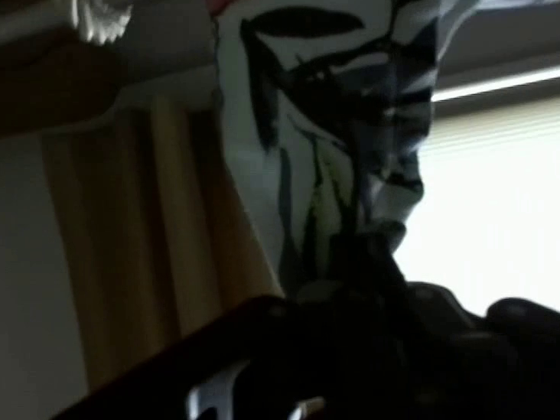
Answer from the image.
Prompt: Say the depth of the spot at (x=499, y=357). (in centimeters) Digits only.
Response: 10.1

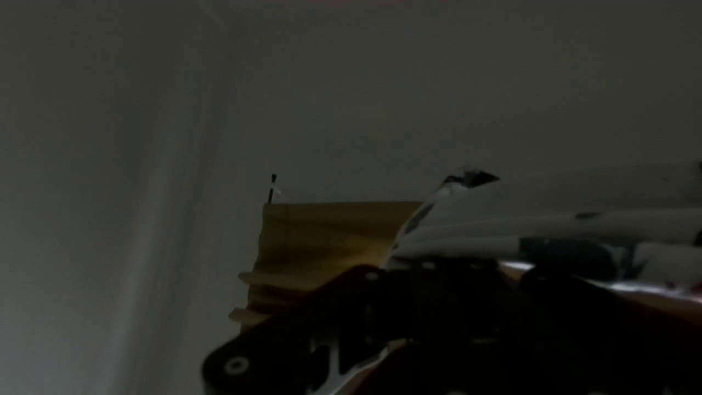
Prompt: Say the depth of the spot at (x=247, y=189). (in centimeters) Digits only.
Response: 123.6

